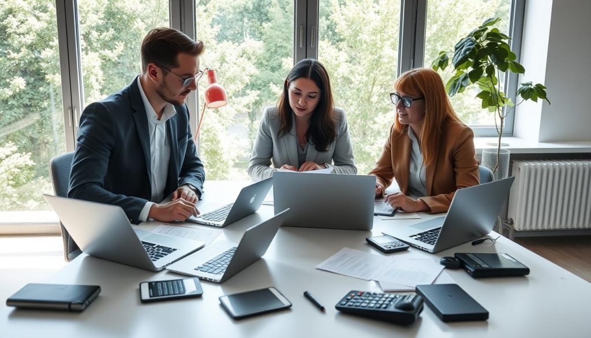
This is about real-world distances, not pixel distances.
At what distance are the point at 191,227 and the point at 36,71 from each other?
7.88ft

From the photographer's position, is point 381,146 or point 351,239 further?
point 381,146

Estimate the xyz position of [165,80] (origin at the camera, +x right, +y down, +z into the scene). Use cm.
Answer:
(-54, -37, 198)

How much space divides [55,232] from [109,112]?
85.7 inches

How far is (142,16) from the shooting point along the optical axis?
10.8 feet

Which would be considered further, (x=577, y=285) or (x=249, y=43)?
(x=249, y=43)

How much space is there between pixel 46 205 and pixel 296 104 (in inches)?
88.1

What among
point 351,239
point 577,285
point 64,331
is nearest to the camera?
point 64,331

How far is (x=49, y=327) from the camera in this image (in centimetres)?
102

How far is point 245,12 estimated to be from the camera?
3371mm

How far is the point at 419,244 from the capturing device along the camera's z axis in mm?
1515

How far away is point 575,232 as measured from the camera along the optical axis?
368cm

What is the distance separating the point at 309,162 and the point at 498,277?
1.28m

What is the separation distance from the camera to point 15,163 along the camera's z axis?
11.2 feet

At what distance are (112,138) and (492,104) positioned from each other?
236 cm

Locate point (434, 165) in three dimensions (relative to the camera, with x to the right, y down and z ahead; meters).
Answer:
(0.63, -0.02, 2.14)

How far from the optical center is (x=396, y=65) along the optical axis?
3.56 m

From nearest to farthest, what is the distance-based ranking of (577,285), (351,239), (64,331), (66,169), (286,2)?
(64,331), (577,285), (351,239), (66,169), (286,2)

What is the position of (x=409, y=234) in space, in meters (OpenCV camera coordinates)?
(0.39, 0.22, 1.61)

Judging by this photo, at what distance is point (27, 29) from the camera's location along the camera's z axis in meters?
3.29

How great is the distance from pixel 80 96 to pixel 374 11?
2187 mm

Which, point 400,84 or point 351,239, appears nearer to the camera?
point 351,239

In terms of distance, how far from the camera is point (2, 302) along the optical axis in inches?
44.0
